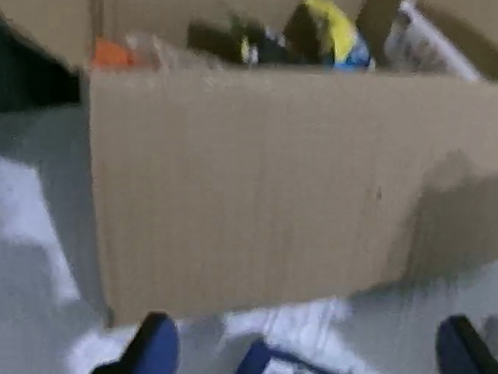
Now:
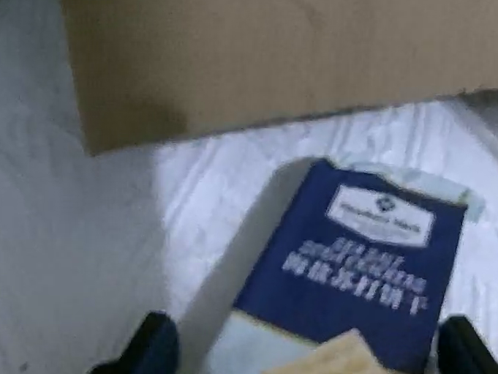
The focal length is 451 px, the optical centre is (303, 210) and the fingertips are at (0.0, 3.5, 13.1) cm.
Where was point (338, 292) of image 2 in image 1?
out of view
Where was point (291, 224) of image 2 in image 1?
out of view
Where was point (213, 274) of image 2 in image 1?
out of view
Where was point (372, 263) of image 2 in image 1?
out of view
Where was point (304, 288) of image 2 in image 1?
out of view
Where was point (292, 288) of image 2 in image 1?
out of view
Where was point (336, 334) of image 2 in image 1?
out of view
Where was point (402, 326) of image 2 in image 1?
out of view
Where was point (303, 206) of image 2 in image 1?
[246, 371]
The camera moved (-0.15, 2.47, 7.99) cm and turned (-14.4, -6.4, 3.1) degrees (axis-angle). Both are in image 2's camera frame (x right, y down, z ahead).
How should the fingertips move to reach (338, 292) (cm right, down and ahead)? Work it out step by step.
In image 1: out of view, so can't triangulate
Depth by eye ~ 11.4 cm
Right of the camera = (x - centre x) * depth / focal length = (338 - 303) * 11.4 / 451 = 0.9 cm
Down from the camera = (y - centre y) * depth / focal length = (292 - 210) * 11.4 / 451 = 2.1 cm
Offset = (right, down, depth) - fingertips = (0.9, 2.1, 11.4) - (0.0, 3.5, 13.1) = (0.9, -1.4, -1.7) cm
Is that point where the fingertips would close? maybe
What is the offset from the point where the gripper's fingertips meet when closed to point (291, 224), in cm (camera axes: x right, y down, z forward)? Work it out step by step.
In image 1: out of view, so can't triangulate
Depth by eye ~ 12.5 cm
Right of the camera = (x - centre x) * depth / focal length = (291 - 303) * 12.5 / 451 = -0.3 cm
Down from the camera = (y - centre y) * depth / focal length = (224 - 210) * 12.5 / 451 = 0.4 cm
Offset = (right, down, depth) - fingertips = (-0.3, 0.4, 12.5) - (0.0, 3.5, 13.1) = (-0.3, -3.1, -0.6) cm
Is that point where the fingertips would close? no
